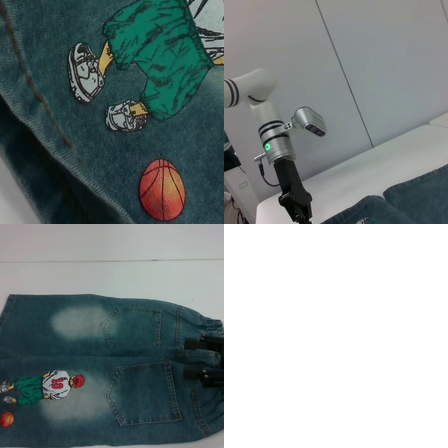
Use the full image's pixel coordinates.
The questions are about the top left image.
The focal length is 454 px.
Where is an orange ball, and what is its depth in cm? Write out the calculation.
Pixel: (162, 189)
Opposite edges: (162, 159), (162, 221)
Size in pixels = 221 - 159 = 62 px
Physical size: about 2.7 cm
Distance = focal length * physical size / size in pixels = 454 * 2.7 / 62 = 19.8 cm
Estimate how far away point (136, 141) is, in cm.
20.6
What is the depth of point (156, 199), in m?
0.206
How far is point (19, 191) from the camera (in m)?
0.173
